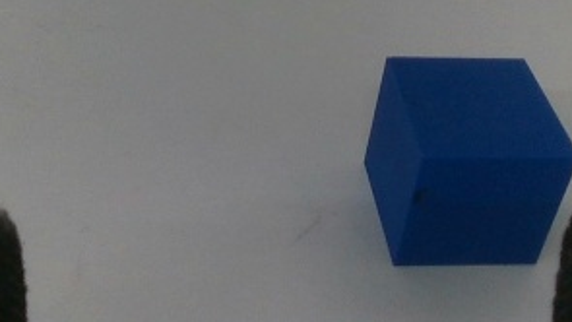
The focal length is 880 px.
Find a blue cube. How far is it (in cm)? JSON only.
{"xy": [466, 161], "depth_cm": 27.1}
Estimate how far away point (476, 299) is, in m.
0.29
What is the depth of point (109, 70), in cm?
37.1
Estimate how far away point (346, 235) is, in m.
0.31
